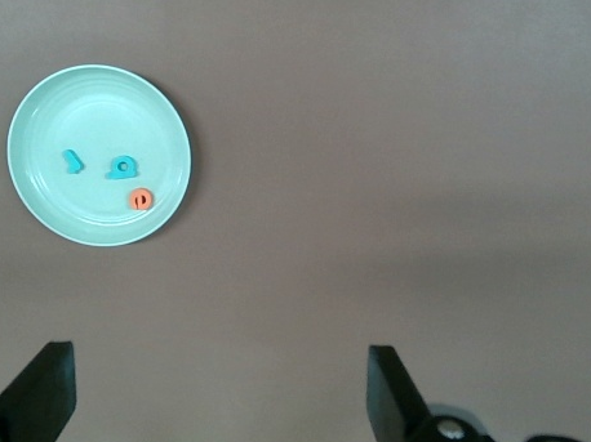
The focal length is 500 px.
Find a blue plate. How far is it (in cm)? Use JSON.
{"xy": [93, 120], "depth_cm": 55.0}
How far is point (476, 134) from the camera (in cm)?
55.4
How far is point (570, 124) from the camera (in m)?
0.55
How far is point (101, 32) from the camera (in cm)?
53.7
